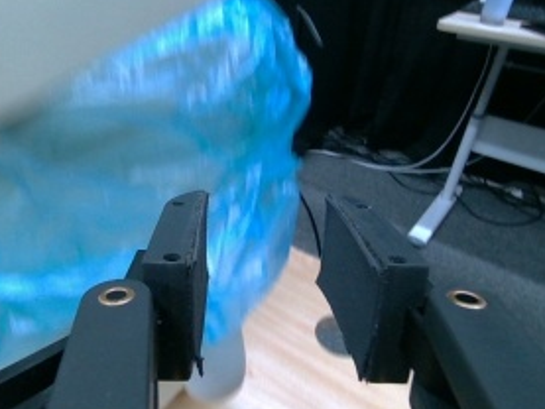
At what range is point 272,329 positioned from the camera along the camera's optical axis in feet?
1.383

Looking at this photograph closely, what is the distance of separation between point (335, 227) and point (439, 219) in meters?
1.688

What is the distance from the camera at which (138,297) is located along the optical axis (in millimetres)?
67

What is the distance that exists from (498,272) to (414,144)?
763 mm

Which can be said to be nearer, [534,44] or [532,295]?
[534,44]

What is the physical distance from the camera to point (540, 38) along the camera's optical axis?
1.107 m

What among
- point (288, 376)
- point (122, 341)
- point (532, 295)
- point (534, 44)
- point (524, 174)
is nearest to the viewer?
point (122, 341)

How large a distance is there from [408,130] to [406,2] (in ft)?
1.800

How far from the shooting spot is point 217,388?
18.3 cm

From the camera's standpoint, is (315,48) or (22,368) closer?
(22,368)

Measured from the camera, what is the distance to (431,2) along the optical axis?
1.770 meters

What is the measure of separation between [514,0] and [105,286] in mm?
1729

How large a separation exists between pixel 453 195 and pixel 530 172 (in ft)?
1.282

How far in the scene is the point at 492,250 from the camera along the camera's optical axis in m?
1.585

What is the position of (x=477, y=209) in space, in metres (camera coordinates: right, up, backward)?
(0.814, -0.019, -1.801)

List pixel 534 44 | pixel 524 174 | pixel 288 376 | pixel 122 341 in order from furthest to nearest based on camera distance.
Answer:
1. pixel 524 174
2. pixel 534 44
3. pixel 288 376
4. pixel 122 341

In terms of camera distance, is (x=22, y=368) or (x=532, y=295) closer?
(x=22, y=368)

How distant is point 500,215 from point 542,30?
0.815 metres

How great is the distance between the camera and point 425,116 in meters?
1.978

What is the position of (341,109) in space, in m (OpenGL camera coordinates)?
(0.338, 0.477, -2.173)

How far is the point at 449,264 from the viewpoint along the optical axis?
4.922 ft

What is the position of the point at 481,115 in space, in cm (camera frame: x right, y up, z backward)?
(73.5, 31.9, -158.9)

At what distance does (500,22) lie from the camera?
1.196 metres
